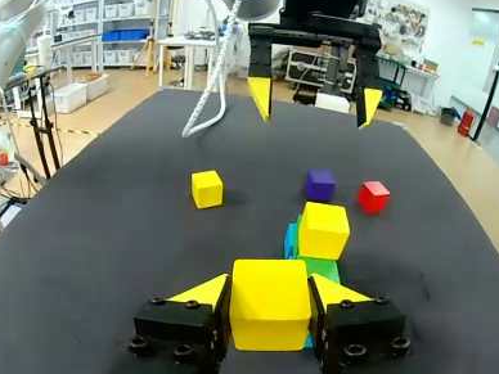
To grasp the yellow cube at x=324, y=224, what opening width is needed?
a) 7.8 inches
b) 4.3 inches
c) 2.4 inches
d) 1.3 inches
d

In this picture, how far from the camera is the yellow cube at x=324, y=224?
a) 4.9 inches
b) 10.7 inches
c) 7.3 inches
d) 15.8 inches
c

